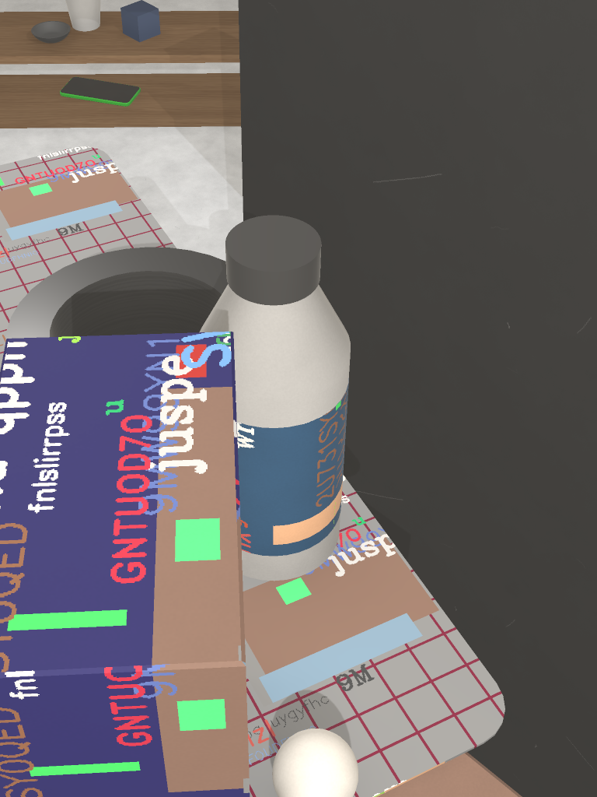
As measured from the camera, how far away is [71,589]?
0.746 ft

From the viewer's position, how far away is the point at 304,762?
0.344 metres

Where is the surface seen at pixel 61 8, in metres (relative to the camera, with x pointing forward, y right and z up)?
(2.692, -0.567, 0.932)

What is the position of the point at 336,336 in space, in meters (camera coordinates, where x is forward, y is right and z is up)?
(0.370, 0.013, 0.020)

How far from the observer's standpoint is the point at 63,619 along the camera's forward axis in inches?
8.75

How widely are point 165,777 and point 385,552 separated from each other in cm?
20.5

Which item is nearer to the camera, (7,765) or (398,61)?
(7,765)

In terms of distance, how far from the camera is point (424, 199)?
0.757m

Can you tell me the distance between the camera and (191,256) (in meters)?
0.495

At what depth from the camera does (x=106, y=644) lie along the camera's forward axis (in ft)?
0.716

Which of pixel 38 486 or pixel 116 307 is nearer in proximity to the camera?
pixel 38 486

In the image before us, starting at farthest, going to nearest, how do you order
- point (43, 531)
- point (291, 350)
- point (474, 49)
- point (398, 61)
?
point (398, 61), point (474, 49), point (291, 350), point (43, 531)

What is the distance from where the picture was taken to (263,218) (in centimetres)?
36.0

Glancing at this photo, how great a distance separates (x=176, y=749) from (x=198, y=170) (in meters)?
2.026

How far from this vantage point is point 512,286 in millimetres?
739

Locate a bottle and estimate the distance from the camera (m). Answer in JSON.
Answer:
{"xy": [284, 395], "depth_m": 0.361}

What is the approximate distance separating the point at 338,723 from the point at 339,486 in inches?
3.32

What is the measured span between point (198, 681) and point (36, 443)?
71 mm
